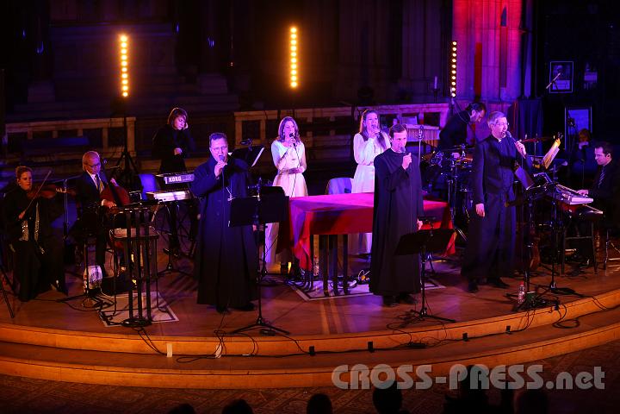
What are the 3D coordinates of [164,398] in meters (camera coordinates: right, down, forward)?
(-1.23, 1.63, 8.12)

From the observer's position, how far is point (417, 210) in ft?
31.6

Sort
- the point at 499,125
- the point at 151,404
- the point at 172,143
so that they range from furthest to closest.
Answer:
the point at 172,143, the point at 499,125, the point at 151,404

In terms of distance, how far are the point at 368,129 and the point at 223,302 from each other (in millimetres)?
2882

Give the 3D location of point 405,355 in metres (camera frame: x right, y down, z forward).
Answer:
(0.87, 1.35, 8.72)

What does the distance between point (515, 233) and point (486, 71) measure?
29.7 ft

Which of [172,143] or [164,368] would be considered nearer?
[164,368]

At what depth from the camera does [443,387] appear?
8.36m

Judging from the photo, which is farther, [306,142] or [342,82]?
[342,82]

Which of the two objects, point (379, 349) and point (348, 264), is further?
point (348, 264)

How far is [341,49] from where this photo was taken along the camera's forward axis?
24781mm

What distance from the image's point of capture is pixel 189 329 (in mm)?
8977

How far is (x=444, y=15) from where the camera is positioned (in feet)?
70.7

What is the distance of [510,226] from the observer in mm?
10297

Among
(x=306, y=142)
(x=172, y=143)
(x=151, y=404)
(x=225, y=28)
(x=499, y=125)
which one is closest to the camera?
(x=151, y=404)

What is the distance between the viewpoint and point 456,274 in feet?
36.1

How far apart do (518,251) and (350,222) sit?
2337mm

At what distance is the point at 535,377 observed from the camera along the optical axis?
8.55 metres

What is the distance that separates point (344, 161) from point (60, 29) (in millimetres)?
7400

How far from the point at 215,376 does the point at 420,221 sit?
8.60 feet

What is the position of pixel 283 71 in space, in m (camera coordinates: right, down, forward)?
(-0.70, -3.62, 25.55)

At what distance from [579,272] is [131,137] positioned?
8541 mm

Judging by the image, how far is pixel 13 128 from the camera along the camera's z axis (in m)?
15.8
